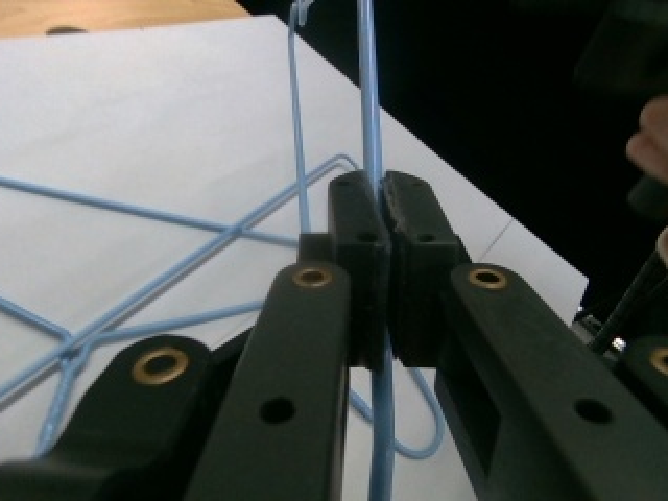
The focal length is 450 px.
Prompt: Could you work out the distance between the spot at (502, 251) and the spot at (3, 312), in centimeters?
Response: 41.2 cm

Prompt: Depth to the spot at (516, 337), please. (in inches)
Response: 2.6 in

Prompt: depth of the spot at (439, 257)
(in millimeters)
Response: 87 mm

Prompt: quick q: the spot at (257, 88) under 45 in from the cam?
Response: Yes

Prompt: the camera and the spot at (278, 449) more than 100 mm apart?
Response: No

